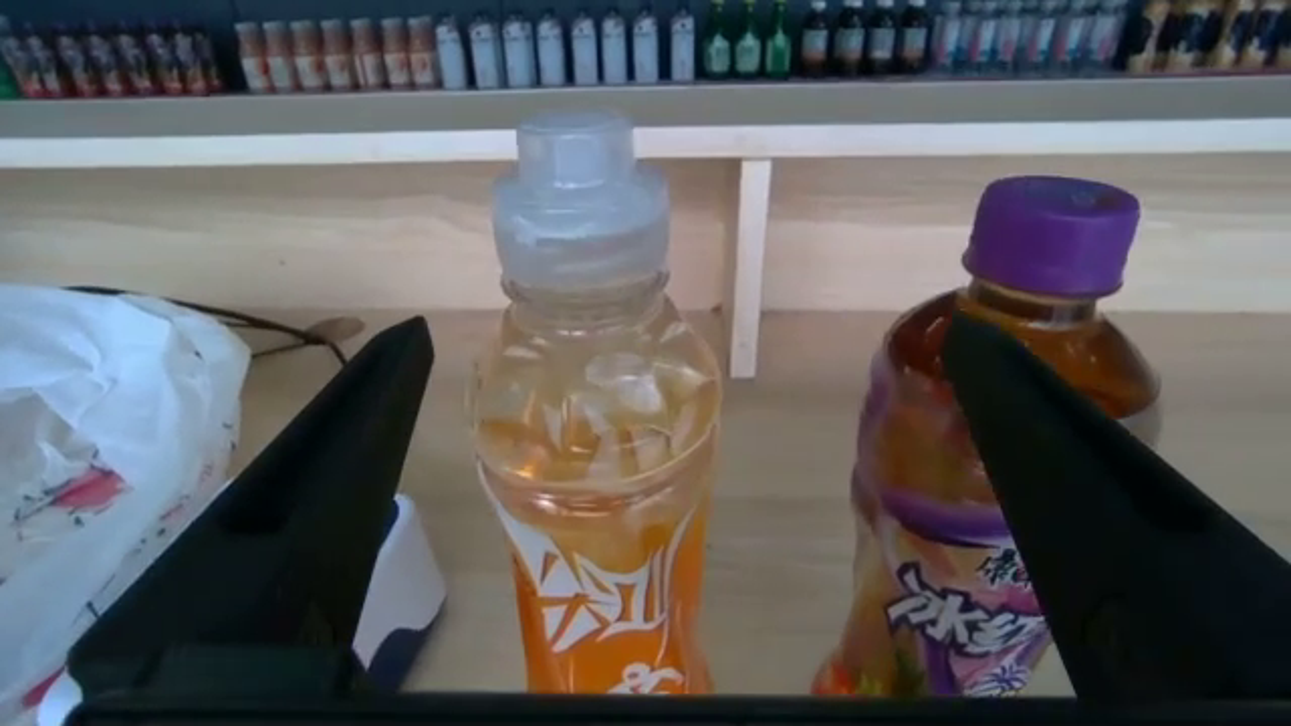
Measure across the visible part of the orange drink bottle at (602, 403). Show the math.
Actual size ≈ 5.9 cm
Edge pixels: (473, 403), (721, 403)
Size in the image = 721 − 473 = 248 px
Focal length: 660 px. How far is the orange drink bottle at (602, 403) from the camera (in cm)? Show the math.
Distance = focal length × actual size ÷ size in the image = 660 × 5.9 ÷ 248 = 15.7 cm
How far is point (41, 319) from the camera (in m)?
0.416
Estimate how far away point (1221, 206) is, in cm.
47.0
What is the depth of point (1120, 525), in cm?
7.9
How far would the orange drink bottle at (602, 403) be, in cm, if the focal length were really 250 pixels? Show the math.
Distance = focal length × actual size ÷ size in the image = 250 × 5.9 ÷ 248 = 5.9 cm
